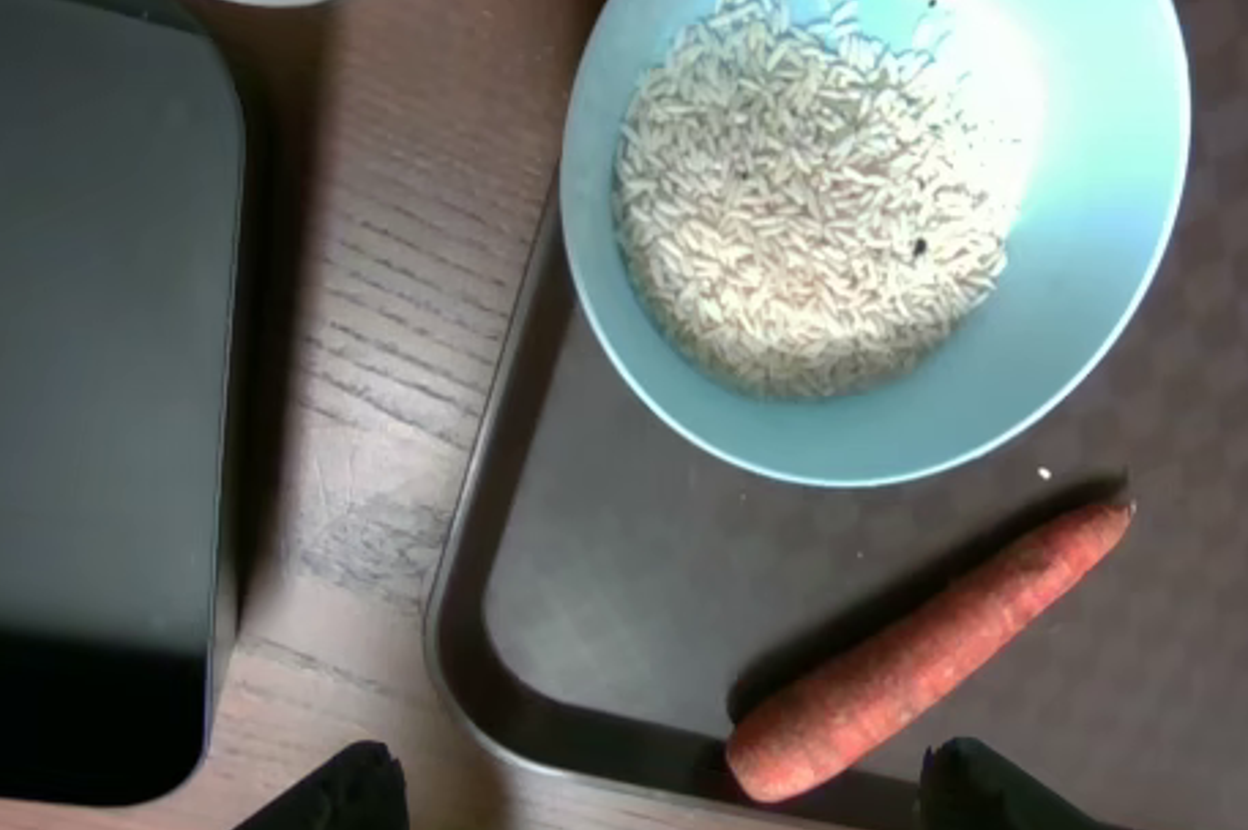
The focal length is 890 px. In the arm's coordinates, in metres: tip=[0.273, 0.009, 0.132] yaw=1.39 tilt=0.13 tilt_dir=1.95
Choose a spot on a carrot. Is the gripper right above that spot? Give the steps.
Carrot: pixel (877, 686)
Spot straight below the gripper: (591, 397)
Gap right in the image ≈ 0.075 m
Gap up in the image ≈ -0.078 m
Image right, in the arm's axes = (cos(yaw), sin(yaw)) = (cos(1.39), sin(1.39)) = (0.180, 0.984)
Image up, in the arm's axes = (-sin(yaw), cos(yaw)) = (-0.984, 0.180)
Move = gap right × image right + gap up × image up = 0.075 × (0.180, 0.984) + (-0.078) × (-0.984, 0.180) = (0.090, 0.060) m
Goal = tip + move = (0.273, 0.009) + (0.090, 0.060) = (0.363, 0.069) m
Distance to move = √(0.090² + 0.060²) = 0.108 m
Lined up (within 0.02 m)? 0.108 ≥ 0.02, so no
